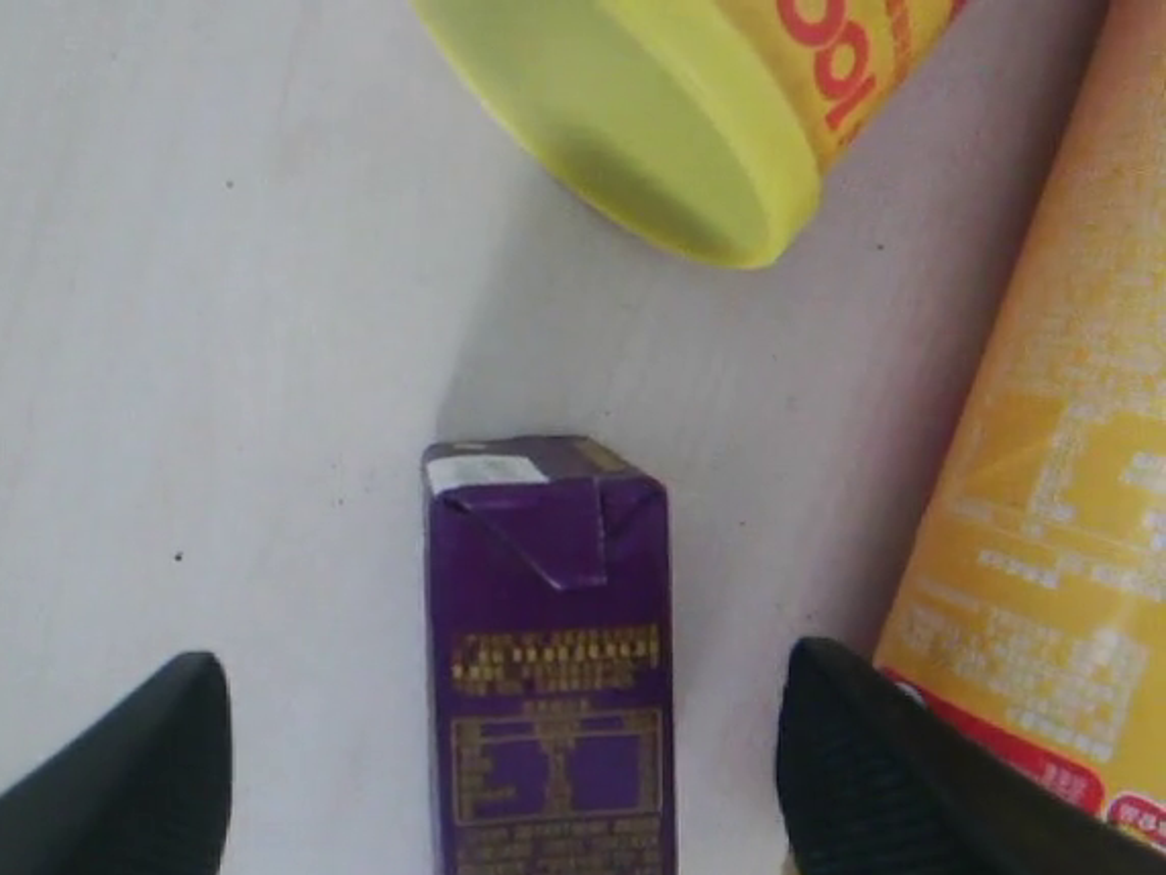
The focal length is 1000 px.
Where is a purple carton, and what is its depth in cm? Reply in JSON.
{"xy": [547, 531], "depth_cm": 13.0}
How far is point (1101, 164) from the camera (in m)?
0.153
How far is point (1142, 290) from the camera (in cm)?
13.9
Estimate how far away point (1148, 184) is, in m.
0.144
